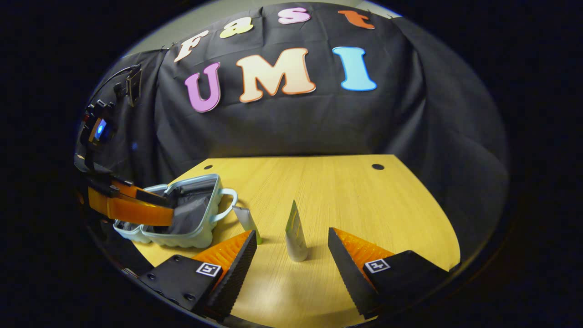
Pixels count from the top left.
Comparing how far the slim tube at x=246, y=219 and the table at x=341, y=192 are from the camera, the farther is the table.
Comparing how far the suitcase at x=191, y=214 and the spot at x=174, y=122 are from the camera, the farther is the spot at x=174, y=122.
Comparing how far the spot at x=265, y=161 and the spot at x=264, y=171 are from the camera, the farther is the spot at x=265, y=161.
Comparing how far the spot at x=384, y=149 and the spot at x=265, y=218 are from the camera, the farther is the spot at x=384, y=149.
Comparing how far the spot at x=391, y=199 and the spot at x=212, y=113 are from the camera, the farther is the spot at x=212, y=113.
The actual distance between the spot at x=391, y=199 and the table at x=341, y=192 is close to 16.4 centimetres.
Measured point to point, the suitcase at x=191, y=214 and the slim tube at x=246, y=219 are 25.1 centimetres apart.
